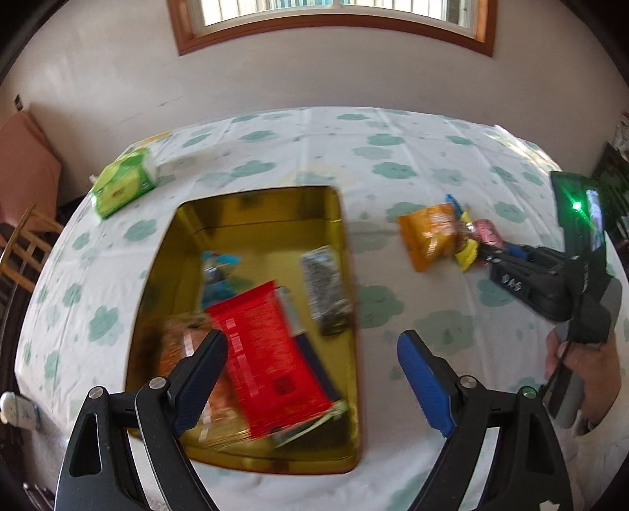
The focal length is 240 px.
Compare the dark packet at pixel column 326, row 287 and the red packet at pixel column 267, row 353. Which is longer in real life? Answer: The red packet.
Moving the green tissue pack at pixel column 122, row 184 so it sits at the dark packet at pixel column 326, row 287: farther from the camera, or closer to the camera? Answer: Closer.
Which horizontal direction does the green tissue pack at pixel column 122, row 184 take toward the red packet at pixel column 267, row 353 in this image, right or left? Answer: Right.
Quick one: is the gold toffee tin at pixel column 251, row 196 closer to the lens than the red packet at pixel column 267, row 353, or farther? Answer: Farther.
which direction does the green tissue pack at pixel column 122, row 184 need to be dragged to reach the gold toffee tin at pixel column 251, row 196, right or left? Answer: Right.
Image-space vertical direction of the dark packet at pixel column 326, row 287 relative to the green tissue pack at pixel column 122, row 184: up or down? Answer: Down.
